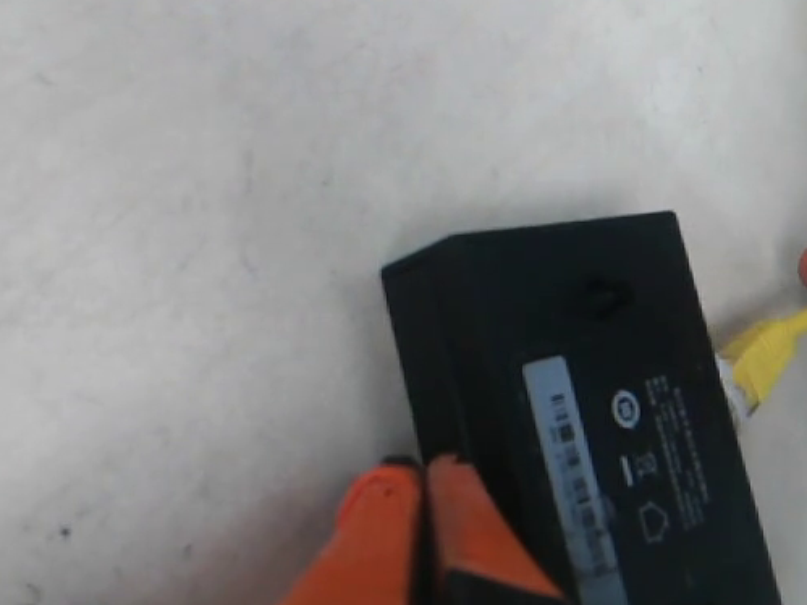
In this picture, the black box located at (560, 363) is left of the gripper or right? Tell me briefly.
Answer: Right, no doubt.
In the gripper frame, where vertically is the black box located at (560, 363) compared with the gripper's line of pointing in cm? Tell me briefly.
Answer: Moving 2.3 cm up aligns it.
